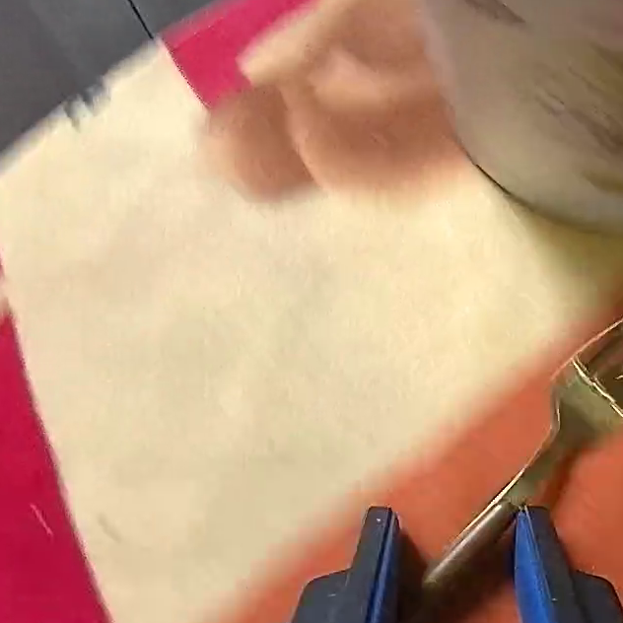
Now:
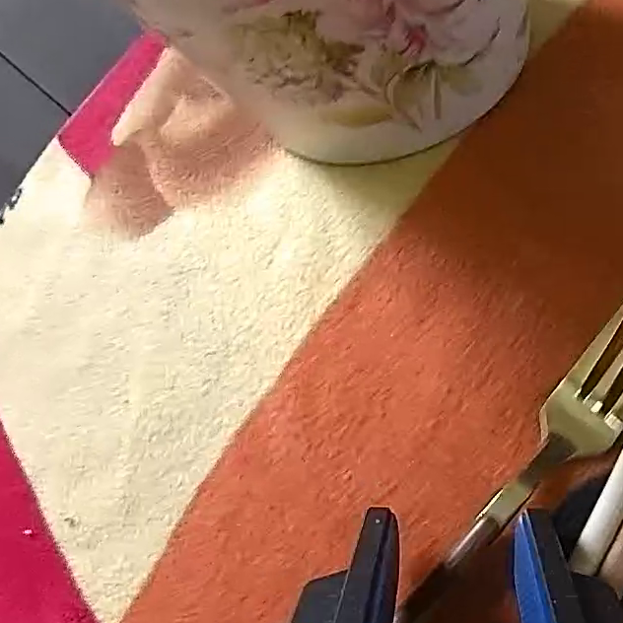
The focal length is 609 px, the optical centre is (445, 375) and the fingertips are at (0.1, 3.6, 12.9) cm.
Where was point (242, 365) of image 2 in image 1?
[394, 415]
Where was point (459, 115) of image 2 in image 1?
out of view
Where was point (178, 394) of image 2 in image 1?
[296, 421]
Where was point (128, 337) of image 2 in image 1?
[235, 325]
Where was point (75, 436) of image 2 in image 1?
[133, 421]
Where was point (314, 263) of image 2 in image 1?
[502, 322]
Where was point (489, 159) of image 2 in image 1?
out of view
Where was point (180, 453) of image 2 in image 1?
[287, 495]
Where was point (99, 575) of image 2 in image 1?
[139, 605]
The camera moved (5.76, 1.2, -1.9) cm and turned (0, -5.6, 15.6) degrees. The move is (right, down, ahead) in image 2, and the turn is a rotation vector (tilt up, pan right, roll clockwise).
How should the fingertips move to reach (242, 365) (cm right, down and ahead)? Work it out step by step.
In image 1: (394, 415)
Lens distortion: small
With the camera's turn undone = (394, 415) rotated by (0, 5.6, -15.6) degrees = (466, 419)
Disparity in x = 466 - 242 = 224 px
Pixels from centre = 466 - 445 = 21 px
Depth = (focal length × move right - pixels from centre × move ahead) / disparity = (609 × 5.76 - 21 × (-1.9)) / 224 = (3507.84 - (-39.9)) / 224 = 3547.74 / 224 = 15.8 cm
Right of the camera ≈ -5.5 cm
Down from the camera ≈ -0.3 cm
From the fingertips = (right, down, depth) - fingertips = (-5.5, -0.3, 15.8) - (0.1, 3.6, 12.9) = (-5.6, -3.9, 2.9) cm
Would closing now pinch that exact spot? no
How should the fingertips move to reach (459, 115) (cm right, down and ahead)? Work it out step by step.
In image 1: out of view, so can't triangulate
Depth ≈ 15.2 cm
Right of the camera ≈ 0.4 cm
Down from the camera ≈ -6.9 cm
From the fingertips = (right, down, depth) - fingertips = (0.4, -6.9, 15.2) - (0.1, 3.6, 12.9) = (0.3, -10.5, 2.3) cm
Would closing now pinch that exact spot? no
